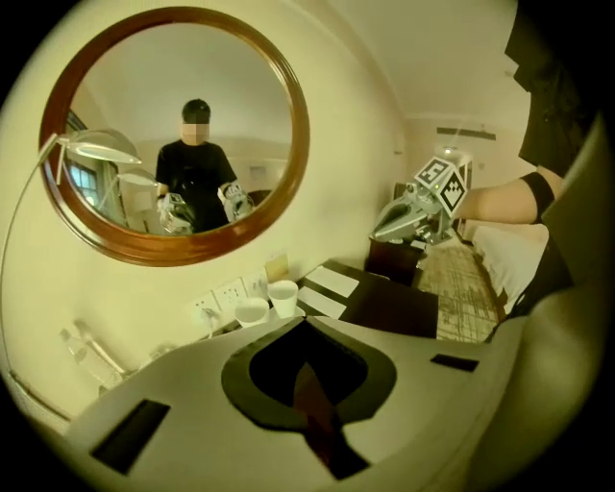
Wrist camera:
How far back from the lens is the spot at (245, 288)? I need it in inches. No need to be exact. about 18 inches
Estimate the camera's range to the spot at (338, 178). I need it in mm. about 723 millimetres
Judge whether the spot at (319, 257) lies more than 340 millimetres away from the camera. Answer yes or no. yes
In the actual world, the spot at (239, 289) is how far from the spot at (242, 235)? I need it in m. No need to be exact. about 0.18 metres
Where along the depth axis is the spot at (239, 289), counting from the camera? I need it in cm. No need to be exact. about 44 centimetres
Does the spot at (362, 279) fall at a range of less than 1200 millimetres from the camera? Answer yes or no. yes
